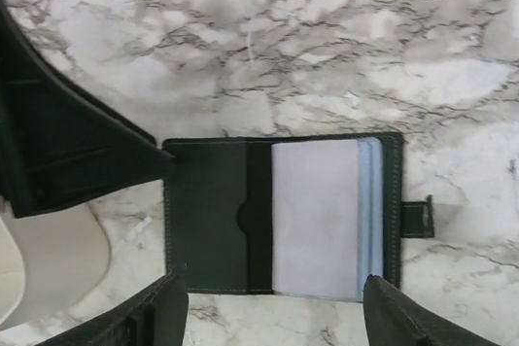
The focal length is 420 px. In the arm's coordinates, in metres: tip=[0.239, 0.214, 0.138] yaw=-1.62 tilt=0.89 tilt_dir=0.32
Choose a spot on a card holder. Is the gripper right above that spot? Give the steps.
Card holder: pixel (218, 182)
Going straight down, the gripper lands at: (359, 250)
Error right in the image ≈ -0.094 m
Error up in the image ≈ 0.044 m
Image right, in the arm's axes = (cos(yaw), sin(yaw)) = (cos(-1.62), sin(-1.62)) = (-0.049, -0.999)
Image up, in the arm's axes = (-sin(yaw), cos(yaw)) = (0.999, -0.049)
Move = error right * image right + error up * image up = -0.094 * (-0.049, -0.999) + 0.044 * (0.999, -0.049) = (0.049, 0.092) m
Target = tip + move = (0.239, 0.214) + (0.049, 0.092) = (0.288, 0.306) m
Length of the move = sqrt(0.049^2 + 0.092^2) = 0.104 m
Lined up (within 0.02 m)? 0.104 >= 0.02, so no
